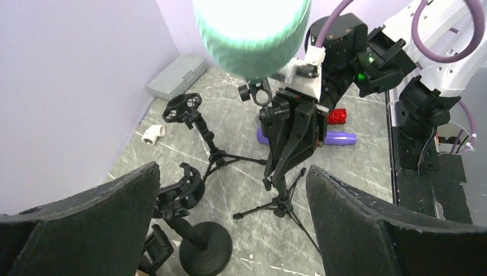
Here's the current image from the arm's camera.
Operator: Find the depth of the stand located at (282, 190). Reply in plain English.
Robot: The stand located at (282, 190) sits 41.9 cm from the camera.
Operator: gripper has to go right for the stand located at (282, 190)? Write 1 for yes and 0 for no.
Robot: 1
